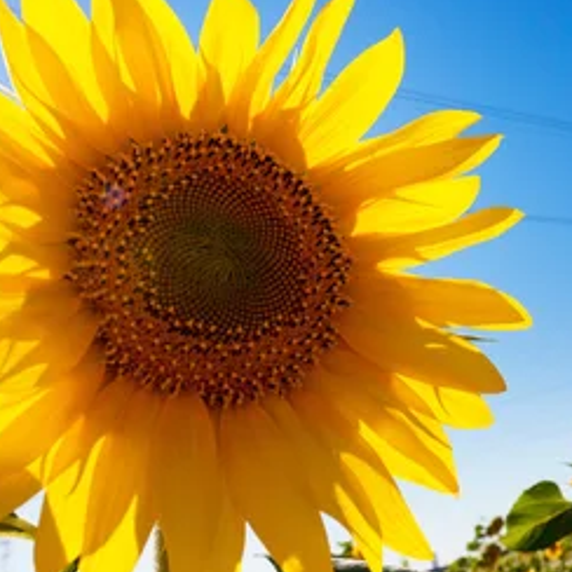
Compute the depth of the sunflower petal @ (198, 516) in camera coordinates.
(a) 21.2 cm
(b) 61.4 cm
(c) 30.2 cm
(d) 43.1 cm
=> c
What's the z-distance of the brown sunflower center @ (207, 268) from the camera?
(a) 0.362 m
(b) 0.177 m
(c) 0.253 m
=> a
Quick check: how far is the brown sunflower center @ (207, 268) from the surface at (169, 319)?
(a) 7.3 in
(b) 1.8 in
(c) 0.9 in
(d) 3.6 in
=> c
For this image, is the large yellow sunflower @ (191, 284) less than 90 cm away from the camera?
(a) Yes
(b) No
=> a
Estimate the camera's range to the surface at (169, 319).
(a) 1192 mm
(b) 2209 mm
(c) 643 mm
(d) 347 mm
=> d
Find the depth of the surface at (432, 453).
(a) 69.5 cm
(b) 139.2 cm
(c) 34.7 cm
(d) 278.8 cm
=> c
